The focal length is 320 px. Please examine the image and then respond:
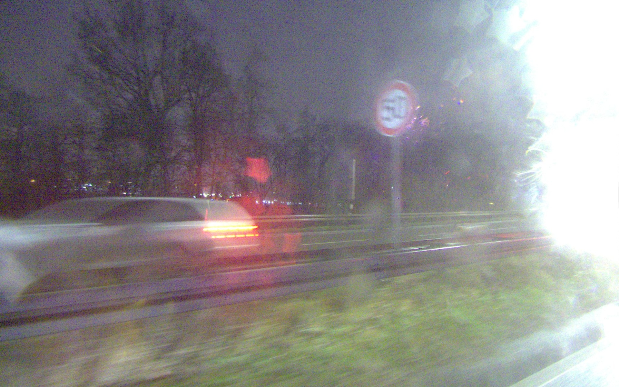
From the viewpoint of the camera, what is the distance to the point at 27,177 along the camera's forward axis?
74.8 ft

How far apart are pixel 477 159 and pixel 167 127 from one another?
28.3m

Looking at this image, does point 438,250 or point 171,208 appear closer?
point 438,250

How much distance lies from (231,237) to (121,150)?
16974 mm

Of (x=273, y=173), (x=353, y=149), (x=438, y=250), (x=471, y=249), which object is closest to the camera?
(x=438, y=250)

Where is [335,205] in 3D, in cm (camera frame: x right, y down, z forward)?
(139, 53, 1833)

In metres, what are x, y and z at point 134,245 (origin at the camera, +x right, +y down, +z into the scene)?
(-2.90, 0.79, 5.19)

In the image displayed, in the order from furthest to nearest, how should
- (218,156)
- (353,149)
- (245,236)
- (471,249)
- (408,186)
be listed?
(353,149)
(408,186)
(218,156)
(245,236)
(471,249)

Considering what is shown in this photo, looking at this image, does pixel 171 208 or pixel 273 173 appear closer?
pixel 171 208

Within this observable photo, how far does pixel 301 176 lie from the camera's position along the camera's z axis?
65.5 feet

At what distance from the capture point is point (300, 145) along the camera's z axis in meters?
44.6

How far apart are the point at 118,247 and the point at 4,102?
2956 centimetres

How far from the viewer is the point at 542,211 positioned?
108ft

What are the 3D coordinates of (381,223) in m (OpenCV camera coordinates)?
(3.98, 1.55, 18.19)

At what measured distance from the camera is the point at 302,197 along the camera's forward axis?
18.0 m

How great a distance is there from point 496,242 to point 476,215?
867 inches

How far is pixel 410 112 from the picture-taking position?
14.0 feet

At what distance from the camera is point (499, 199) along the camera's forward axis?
36.7 meters

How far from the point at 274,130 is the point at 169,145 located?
7.51 meters

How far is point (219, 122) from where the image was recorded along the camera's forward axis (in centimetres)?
2147

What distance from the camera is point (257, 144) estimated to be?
74.0 feet

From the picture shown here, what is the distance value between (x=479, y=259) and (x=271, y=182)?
46.1 ft

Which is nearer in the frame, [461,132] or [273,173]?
[273,173]
